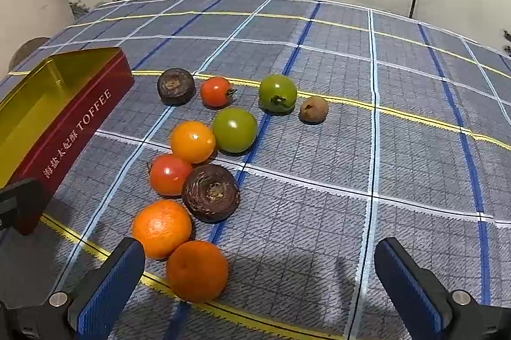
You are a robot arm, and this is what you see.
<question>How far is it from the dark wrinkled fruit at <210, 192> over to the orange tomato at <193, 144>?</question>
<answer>1.7 inches</answer>
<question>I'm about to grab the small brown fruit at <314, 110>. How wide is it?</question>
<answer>1.0 inches</answer>
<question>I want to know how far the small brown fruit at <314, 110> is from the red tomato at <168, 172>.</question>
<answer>5.3 inches</answer>
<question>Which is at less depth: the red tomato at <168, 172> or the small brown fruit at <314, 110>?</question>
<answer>the red tomato</answer>
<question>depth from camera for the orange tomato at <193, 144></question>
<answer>8.0 inches</answer>
